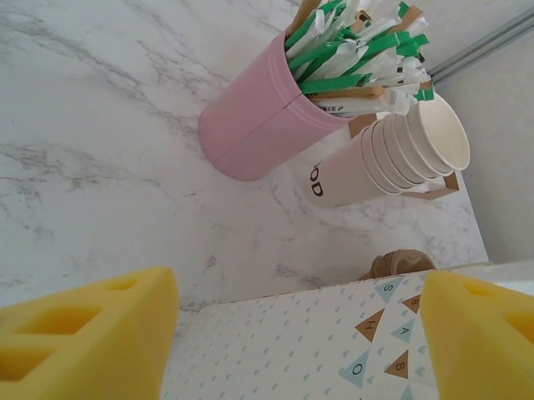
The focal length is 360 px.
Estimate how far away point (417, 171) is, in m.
0.37
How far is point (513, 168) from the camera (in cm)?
79.6
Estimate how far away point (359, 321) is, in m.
0.17
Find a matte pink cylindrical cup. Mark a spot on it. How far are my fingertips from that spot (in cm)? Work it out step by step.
Where the fingertips would meet: pixel (300, 289), depth ≈ 9.5 cm
Matte pink cylindrical cup: pixel (262, 120), depth ≈ 33.1 cm
Forward = object depth - fingertip depth = 33.1 - 9.5 = 23.6 cm
Right of the fingertips ≈ -3.2 cm
Down from the fingertips ≈ -7.9 cm
Straight-line distance = √(forward² + right² + down²) = √(23.6² + (-3.2)² + (-7.9)²) = 25.1 cm
